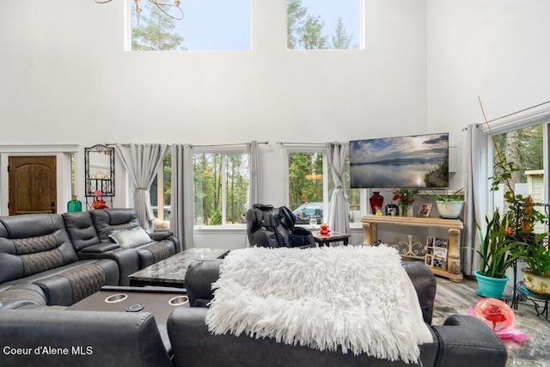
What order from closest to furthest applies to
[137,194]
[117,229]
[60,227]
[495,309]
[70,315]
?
1. [70,315]
2. [495,309]
3. [60,227]
4. [117,229]
5. [137,194]

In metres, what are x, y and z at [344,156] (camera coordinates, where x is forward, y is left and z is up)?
(4.87, -1.22, 0.47)

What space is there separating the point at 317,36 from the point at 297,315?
17.7 feet

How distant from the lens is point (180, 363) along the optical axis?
2.82 ft

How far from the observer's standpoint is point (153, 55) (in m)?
4.94

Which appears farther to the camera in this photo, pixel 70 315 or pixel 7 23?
pixel 7 23

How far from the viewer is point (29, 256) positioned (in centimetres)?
268

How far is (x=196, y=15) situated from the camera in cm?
520

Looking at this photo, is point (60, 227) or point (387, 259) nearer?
point (387, 259)

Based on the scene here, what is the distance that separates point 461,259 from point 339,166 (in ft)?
7.34

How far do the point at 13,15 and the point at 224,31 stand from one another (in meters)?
3.70

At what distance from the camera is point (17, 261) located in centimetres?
254

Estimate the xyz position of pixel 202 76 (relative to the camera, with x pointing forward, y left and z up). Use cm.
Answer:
(494, 129, 190)

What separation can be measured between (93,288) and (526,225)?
14.0 feet

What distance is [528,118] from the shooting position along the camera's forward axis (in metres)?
2.96

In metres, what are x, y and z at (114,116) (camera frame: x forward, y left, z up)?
(4.91, 2.84, 1.19)

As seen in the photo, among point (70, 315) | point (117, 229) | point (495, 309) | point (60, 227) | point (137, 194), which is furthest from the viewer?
point (137, 194)

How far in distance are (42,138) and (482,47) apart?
23.0 feet

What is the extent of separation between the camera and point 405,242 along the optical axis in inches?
185

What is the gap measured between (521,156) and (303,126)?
3015 millimetres

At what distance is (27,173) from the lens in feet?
15.9

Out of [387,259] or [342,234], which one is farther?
[342,234]

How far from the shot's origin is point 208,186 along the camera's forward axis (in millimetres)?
5070
